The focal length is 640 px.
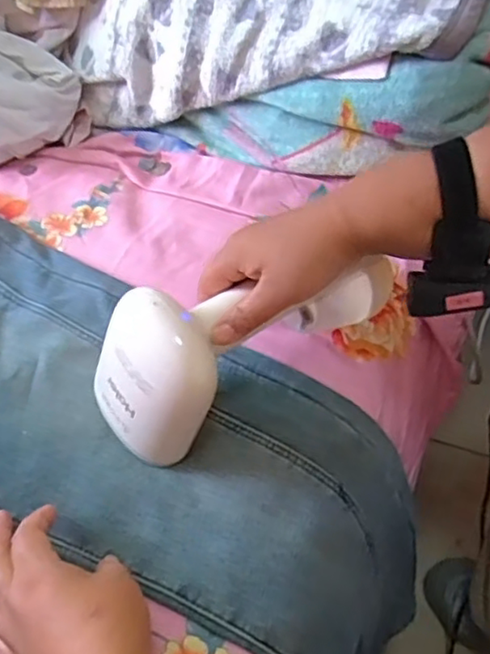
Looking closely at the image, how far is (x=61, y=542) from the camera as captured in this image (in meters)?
0.434

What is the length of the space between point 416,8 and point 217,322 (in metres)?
0.362

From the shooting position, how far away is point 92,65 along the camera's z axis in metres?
0.710

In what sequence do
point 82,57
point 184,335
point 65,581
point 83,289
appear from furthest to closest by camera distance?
point 82,57 → point 83,289 → point 184,335 → point 65,581

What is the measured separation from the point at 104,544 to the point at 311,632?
15.3 cm

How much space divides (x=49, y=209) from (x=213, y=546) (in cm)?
38.7

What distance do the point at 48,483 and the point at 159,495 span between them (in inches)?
3.19

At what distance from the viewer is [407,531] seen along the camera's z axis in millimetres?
590

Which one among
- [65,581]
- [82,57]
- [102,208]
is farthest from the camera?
[82,57]

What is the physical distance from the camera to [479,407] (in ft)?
3.485

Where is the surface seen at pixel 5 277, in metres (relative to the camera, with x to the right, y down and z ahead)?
(-0.220, -0.044, 0.586)

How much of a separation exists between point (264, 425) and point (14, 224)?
1.098 ft

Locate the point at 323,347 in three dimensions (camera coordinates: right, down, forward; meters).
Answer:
(0.066, 0.018, 0.554)

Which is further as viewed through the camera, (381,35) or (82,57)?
(82,57)

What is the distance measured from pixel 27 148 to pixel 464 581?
2.564 feet

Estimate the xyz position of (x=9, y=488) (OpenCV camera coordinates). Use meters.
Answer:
(-0.169, 0.116, 0.454)

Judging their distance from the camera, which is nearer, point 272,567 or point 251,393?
point 272,567

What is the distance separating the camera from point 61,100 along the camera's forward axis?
717 mm

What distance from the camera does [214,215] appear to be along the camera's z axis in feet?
2.081

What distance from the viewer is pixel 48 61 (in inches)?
28.46

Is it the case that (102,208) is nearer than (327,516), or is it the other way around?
(327,516)

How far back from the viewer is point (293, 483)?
474mm

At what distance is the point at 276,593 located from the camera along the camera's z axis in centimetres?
42.8
